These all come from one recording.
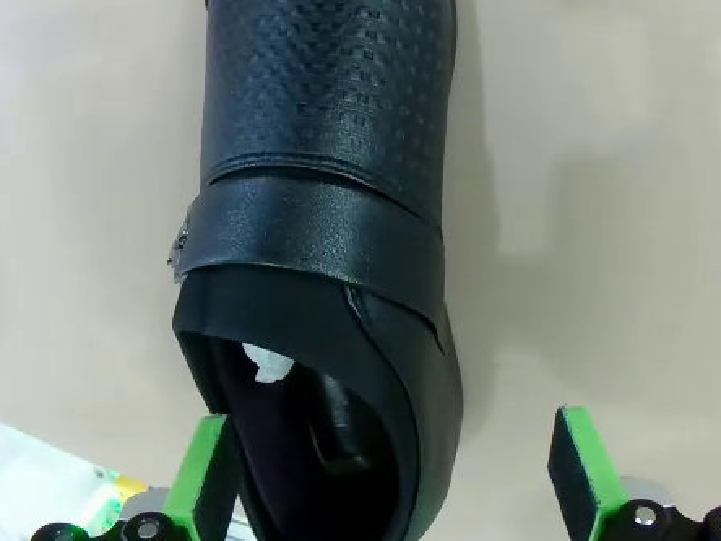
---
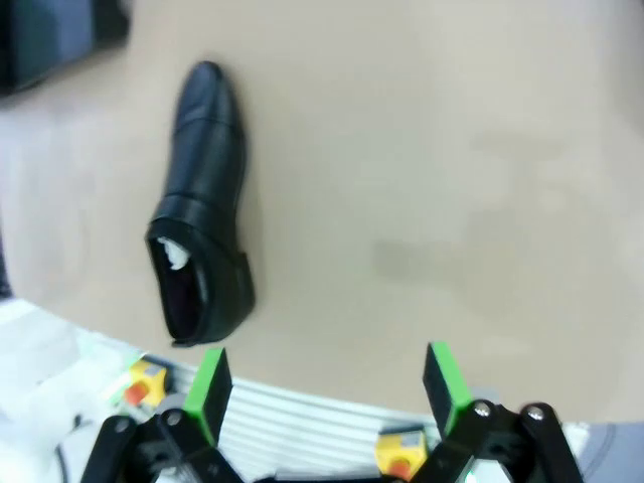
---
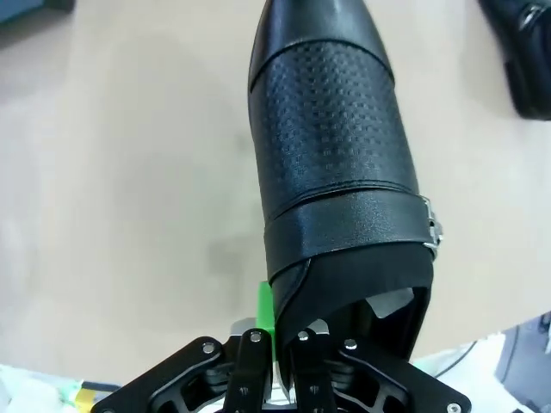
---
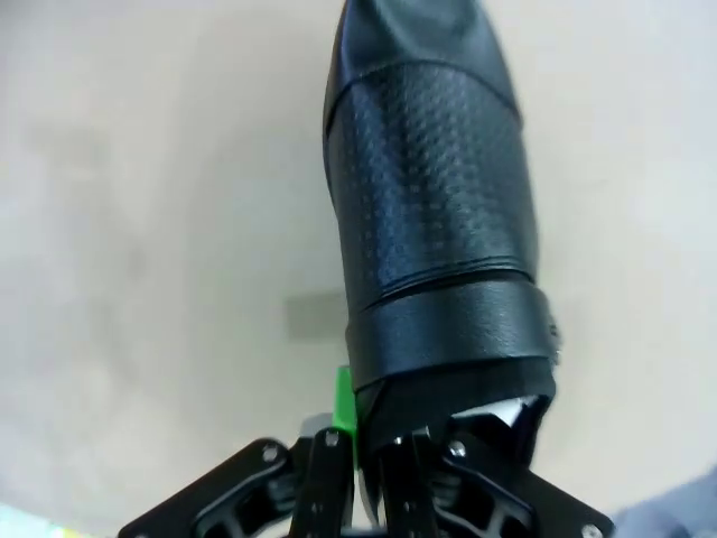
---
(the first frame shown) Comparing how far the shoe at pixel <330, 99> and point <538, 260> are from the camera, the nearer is the shoe at pixel <330, 99>.
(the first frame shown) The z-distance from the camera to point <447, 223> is 21.3 cm.
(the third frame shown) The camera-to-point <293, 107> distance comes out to 10.9 cm.
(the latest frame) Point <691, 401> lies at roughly 28.5 cm from the camera.
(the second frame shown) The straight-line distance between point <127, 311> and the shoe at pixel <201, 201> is 26.7 cm.
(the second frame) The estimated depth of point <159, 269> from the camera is 31.4 cm.
